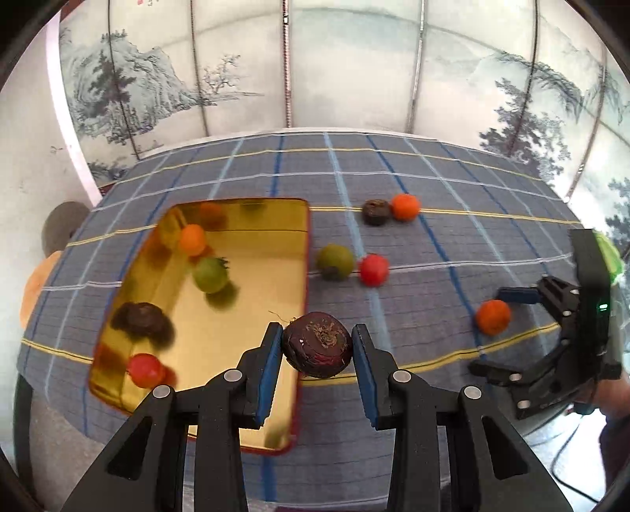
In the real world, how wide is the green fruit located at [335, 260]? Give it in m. around 0.037 m
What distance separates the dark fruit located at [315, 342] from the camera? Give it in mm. around 111 mm
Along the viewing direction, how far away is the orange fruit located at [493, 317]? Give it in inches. around 7.0 in
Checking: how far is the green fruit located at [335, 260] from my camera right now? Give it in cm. around 22.6 cm
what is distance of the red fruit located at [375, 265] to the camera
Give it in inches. around 8.9 in
